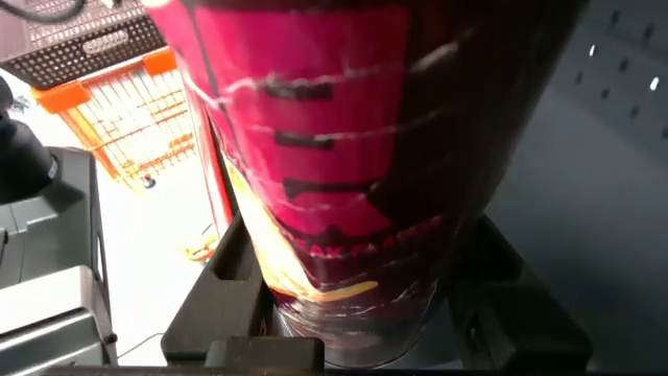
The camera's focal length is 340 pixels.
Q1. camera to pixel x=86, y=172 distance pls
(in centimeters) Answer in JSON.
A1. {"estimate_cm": 44.5}

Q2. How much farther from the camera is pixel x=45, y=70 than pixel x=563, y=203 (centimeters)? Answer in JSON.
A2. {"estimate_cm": 32.1}

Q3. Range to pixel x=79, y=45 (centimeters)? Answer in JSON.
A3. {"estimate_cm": 56.5}

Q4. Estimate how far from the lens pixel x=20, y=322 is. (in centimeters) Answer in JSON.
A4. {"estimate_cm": 31.5}

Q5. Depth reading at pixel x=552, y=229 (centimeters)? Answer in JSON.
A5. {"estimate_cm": 23.1}

